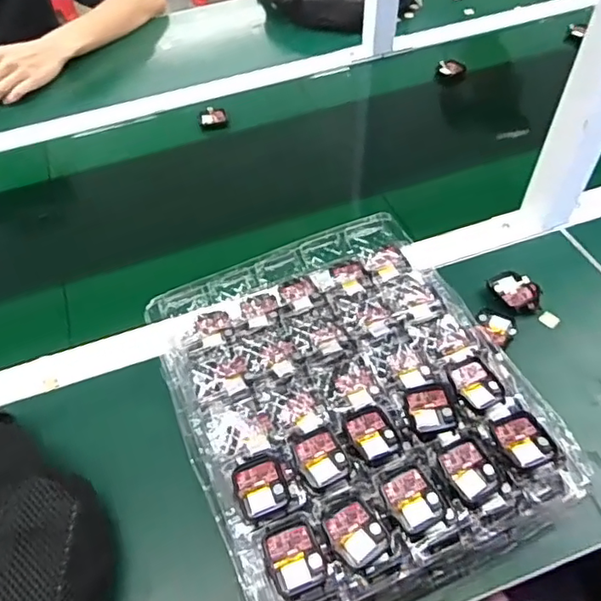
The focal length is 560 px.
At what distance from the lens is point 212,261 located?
0.750 meters

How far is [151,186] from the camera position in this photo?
1179 mm

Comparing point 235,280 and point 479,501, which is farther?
point 235,280

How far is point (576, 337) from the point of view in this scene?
0.587 m

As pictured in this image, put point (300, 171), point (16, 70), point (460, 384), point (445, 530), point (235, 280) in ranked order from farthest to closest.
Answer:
1. point (300, 171)
2. point (16, 70)
3. point (235, 280)
4. point (460, 384)
5. point (445, 530)

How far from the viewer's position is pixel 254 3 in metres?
1.094

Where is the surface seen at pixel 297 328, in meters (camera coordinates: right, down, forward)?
(-0.004, 0.025, 0.516)

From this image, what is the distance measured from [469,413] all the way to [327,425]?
11.7cm

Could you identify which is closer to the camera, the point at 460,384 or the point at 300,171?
the point at 460,384

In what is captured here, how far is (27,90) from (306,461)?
2.507 feet

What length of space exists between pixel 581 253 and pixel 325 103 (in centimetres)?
46.8

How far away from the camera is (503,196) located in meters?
0.688

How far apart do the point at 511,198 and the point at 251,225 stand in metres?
0.617

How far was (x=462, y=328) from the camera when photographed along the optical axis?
0.522 metres

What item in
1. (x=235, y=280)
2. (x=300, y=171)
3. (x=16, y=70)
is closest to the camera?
(x=235, y=280)

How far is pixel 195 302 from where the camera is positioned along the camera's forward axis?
0.520 m

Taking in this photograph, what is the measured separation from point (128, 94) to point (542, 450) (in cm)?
83.6

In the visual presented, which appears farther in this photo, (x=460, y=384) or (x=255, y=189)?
(x=255, y=189)

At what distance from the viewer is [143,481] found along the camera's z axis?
54.4 centimetres

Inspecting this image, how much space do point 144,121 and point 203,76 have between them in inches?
8.44

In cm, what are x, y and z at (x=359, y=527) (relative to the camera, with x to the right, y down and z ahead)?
(4.0, 15.9, 40.9)

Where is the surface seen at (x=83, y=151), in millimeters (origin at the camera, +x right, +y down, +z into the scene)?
(-330, -227, 816)

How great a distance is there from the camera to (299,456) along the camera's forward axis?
1.445ft
